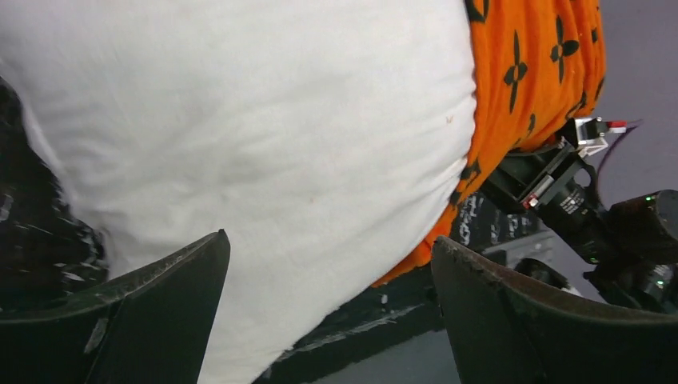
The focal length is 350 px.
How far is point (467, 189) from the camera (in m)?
0.33
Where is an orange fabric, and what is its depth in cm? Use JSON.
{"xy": [537, 42], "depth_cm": 31.2}
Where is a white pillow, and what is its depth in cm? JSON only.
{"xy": [262, 119], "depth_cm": 20.4}
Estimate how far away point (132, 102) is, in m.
0.18
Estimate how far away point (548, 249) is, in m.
0.80
